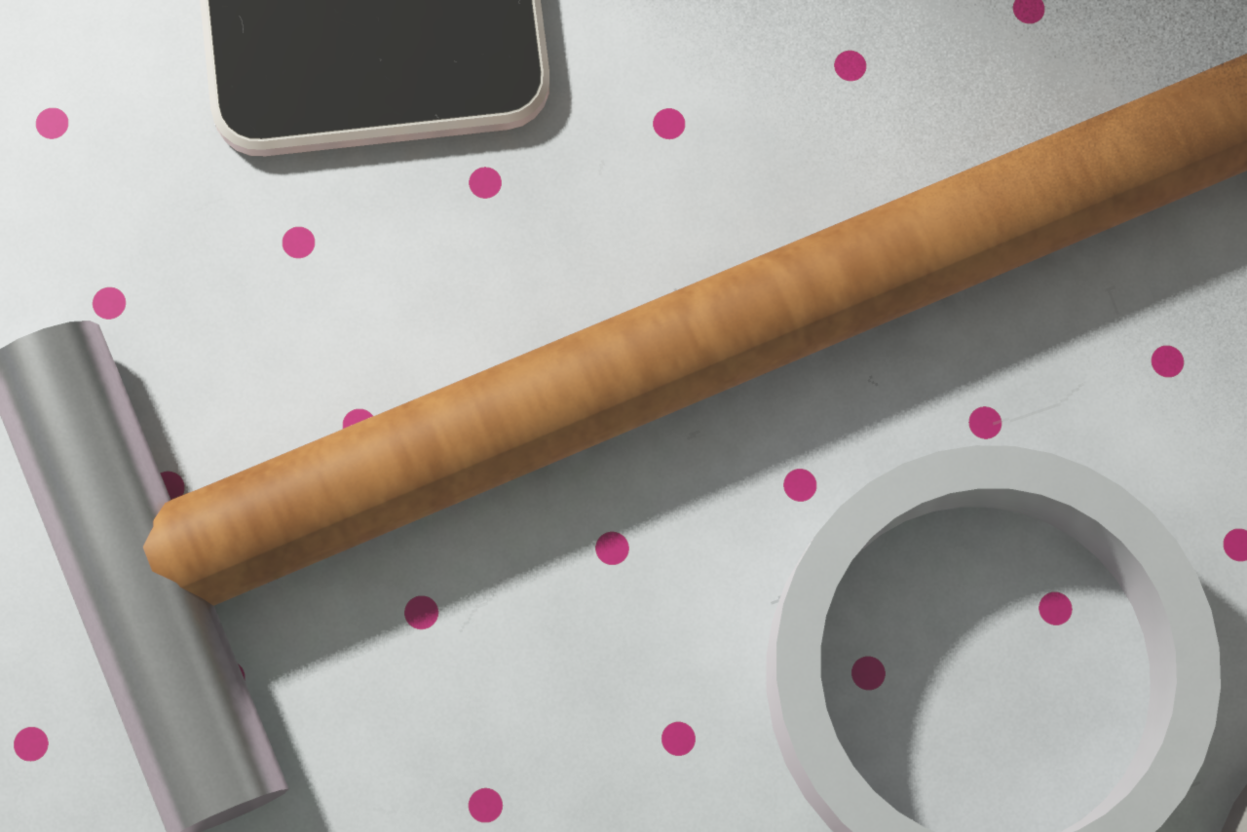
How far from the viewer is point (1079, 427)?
0.59 m

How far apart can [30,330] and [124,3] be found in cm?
8.0

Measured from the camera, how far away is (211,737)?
0.54 m

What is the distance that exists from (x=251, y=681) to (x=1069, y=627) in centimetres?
18.1

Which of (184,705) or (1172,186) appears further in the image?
(1172,186)

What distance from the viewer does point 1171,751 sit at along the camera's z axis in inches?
21.74

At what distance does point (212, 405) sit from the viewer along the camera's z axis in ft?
1.92

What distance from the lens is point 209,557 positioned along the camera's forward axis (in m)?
0.55

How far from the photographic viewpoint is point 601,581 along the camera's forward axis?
57.9 cm

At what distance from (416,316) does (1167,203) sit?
17.1cm

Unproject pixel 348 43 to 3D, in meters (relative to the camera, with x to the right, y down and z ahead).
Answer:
(-0.062, -0.084, 0.593)

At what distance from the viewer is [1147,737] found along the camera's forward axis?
0.57 meters

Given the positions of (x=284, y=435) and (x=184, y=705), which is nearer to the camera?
(x=184, y=705)

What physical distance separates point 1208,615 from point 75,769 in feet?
0.81

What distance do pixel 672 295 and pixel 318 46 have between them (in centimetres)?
10.1

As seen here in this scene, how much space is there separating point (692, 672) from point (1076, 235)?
0.13 meters

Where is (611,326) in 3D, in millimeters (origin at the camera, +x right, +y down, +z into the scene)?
(-3, -19, 568)

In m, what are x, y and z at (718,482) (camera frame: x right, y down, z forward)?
(0.021, 0.015, 0.585)

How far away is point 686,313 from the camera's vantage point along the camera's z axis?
22.31 inches

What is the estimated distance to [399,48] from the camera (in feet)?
1.95
